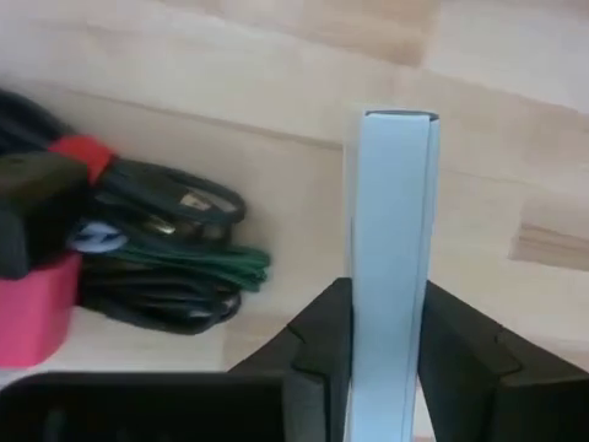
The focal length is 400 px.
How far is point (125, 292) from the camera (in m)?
0.18
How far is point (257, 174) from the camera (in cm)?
19.8
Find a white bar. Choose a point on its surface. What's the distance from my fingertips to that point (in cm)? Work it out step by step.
Where the fingertips would meet: at (383, 291), depth ≈ 10.9 cm
White bar: at (393, 165), depth ≈ 8.0 cm
Forward = object depth − fingertip depth = 8.0 − 10.9 = -2.9 cm
Right of the fingertips ≈ -0.1 cm
Down from the fingertips ≈ -3.0 cm
Distance = √(forward² + right² + down²) = √((-2.9)² + (-0.1)² + (-3.0)²) = 4.2 cm
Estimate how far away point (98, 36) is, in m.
0.17
